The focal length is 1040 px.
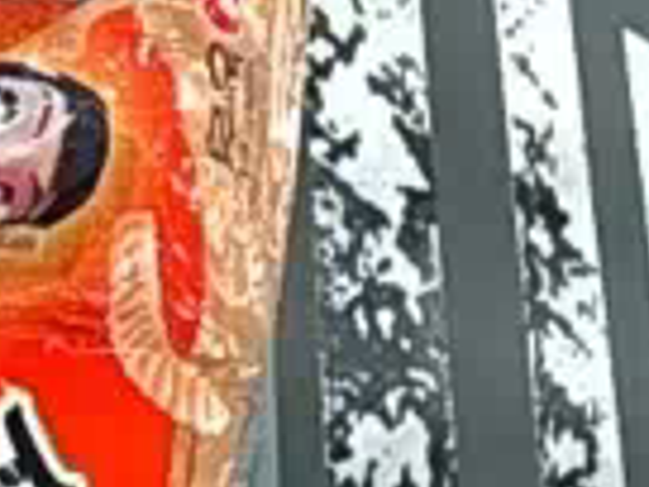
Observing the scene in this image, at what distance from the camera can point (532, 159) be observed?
2565 mm

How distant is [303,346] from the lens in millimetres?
1779

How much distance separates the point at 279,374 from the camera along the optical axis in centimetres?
171.4

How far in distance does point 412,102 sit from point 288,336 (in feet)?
2.207

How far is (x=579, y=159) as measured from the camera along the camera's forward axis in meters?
2.768

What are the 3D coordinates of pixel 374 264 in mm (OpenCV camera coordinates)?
(84, 39, 1993)

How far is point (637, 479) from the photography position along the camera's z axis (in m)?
2.715

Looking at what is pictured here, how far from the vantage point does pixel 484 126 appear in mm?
2414

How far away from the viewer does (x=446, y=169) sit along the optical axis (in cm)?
224.7

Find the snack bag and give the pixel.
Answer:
(78, 346)

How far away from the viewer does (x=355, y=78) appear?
6.693 ft

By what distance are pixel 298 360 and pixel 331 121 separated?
0.469 m

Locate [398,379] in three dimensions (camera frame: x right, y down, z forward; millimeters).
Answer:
(127, 252, 1986)
